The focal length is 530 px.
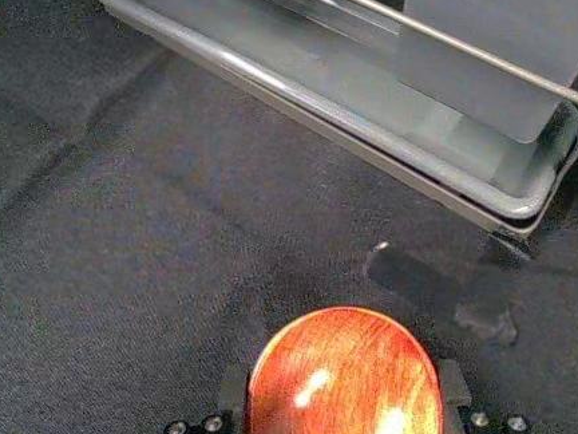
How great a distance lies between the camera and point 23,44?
10.22 inches

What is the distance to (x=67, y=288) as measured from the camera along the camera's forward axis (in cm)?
20.6

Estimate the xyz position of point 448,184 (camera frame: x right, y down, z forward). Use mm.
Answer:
(64, -13, 209)

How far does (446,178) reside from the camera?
208 mm

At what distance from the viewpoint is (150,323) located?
0.656 feet

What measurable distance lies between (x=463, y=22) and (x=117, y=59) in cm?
16.8

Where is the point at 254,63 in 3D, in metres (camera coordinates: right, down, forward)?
(-0.015, -0.069, 0.236)

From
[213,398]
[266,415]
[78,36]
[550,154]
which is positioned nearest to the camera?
[266,415]

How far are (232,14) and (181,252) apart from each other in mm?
121

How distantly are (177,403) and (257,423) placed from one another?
4.5 centimetres

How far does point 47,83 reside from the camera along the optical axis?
24.9cm

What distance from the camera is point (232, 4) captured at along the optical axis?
10.07 inches

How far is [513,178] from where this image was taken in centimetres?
20.8

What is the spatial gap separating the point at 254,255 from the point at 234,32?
110mm

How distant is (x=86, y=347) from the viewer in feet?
0.647

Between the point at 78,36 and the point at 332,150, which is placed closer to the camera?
the point at 332,150

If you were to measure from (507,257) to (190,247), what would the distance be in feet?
0.413

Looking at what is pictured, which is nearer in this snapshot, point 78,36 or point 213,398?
point 213,398

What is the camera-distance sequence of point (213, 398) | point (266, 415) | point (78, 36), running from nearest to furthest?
1. point (266, 415)
2. point (213, 398)
3. point (78, 36)

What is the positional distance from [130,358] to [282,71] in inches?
5.33

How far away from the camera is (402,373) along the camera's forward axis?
0.173 meters

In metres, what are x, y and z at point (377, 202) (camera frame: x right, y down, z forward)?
(0.037, -0.006, 0.218)
